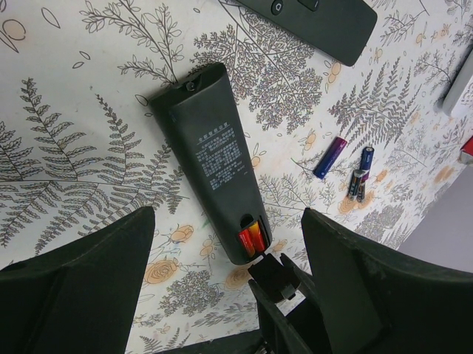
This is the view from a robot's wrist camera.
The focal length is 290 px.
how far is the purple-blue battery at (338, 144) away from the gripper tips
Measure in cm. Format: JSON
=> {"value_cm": 17}
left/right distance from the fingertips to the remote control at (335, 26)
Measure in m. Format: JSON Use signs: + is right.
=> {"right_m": 0.07}
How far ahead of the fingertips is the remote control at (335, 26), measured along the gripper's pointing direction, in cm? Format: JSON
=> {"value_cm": 11}
